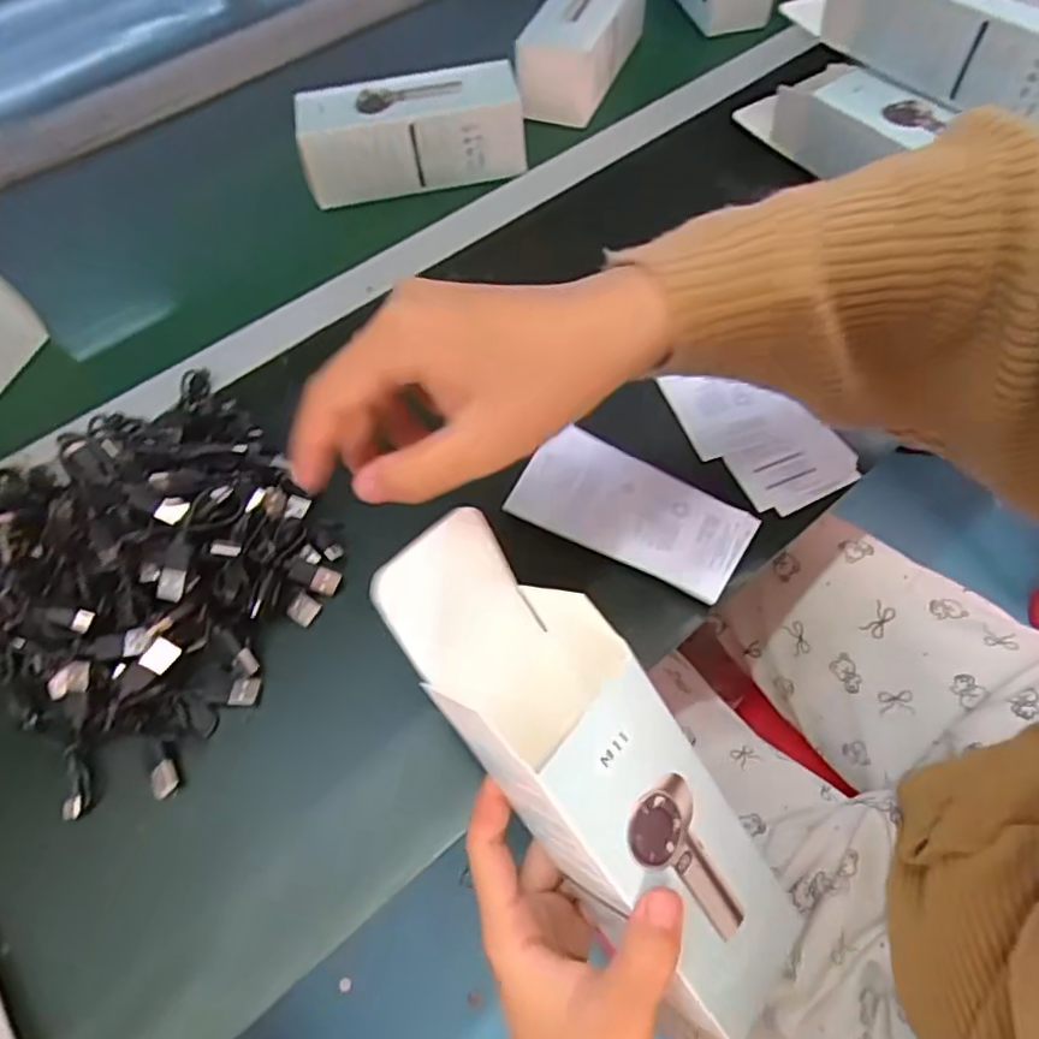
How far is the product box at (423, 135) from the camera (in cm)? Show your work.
Opposite edges: (300, 154), (523, 116)
Real size ~ 17.0 cm
Apparent size = sqrt((523 - 300)**2 + (154 - 116)**2) = 226 px
Focal length ~ 680 px
Distance = focal length * real size / apparent size = 680 * 17.0 / 226 = 51.2 cm
